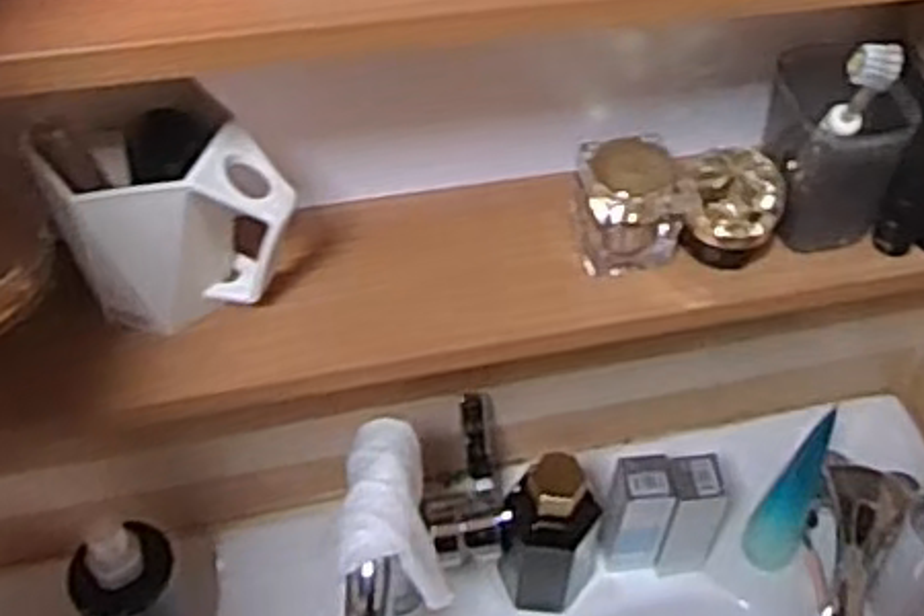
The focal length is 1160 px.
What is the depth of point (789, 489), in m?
0.771
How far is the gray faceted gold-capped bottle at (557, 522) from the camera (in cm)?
76.2
